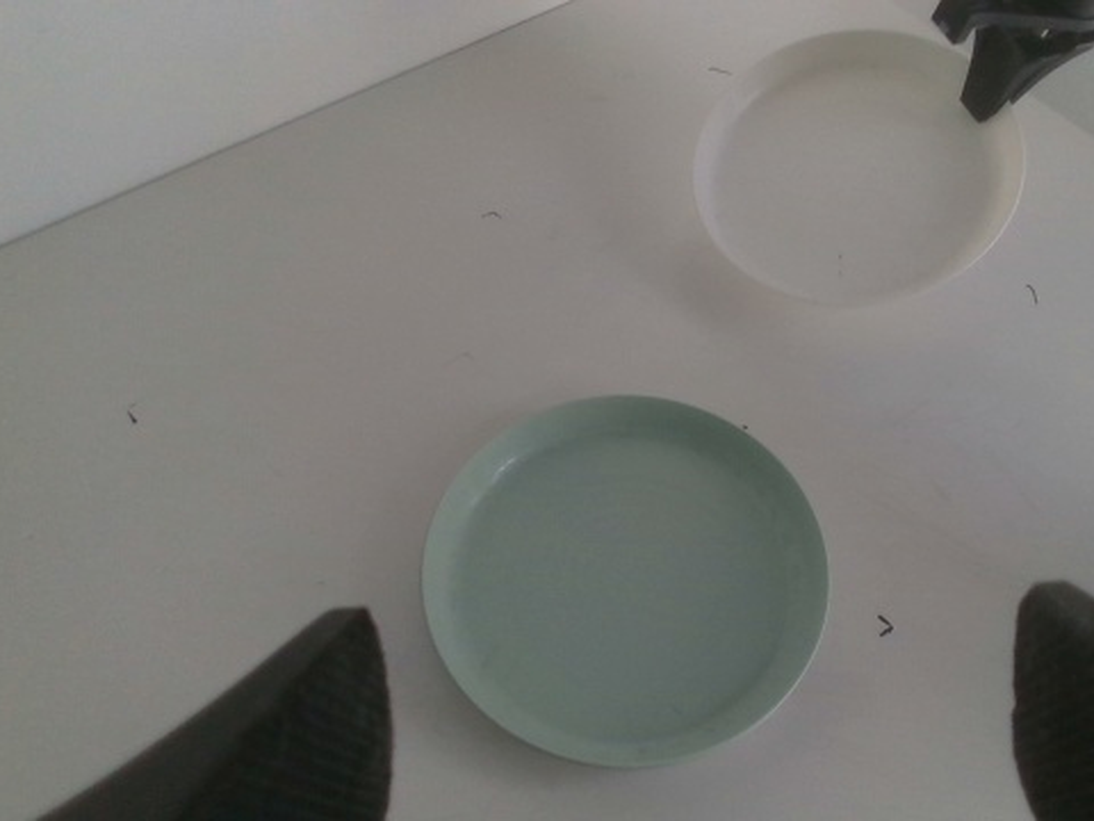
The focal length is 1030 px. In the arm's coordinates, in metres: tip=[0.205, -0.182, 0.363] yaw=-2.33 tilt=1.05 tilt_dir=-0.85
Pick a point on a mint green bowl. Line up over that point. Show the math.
Mint green bowl: at (625, 575)
Spot straight below the gripper: below the picture
Offset right in the picture: about 0.021 m
Offset up in the picture: about 0.209 m
Picture right, in the arm's axes = (cos(yaw), sin(yaw)) = (cos(-2.33), sin(-2.33)) = (-0.688, -0.725)
Picture up, in the arm's axes = (-sin(yaw), cos(yaw)) = (0.725, -0.688)
Move = offset right * picture right + offset up * picture up = 0.021 * (-0.688, -0.725) + 0.209 * (0.725, -0.688) = (0.137, -0.159) m
Target = tip + move = (0.205, -0.182) + (0.137, -0.159) = (0.342, -0.341) m
Length of the move = sqrt(0.137^2 + (-0.159)^2) = 0.210 m
Lined up before the move (within 0.02 m)? 0.210 >= 0.02, so no
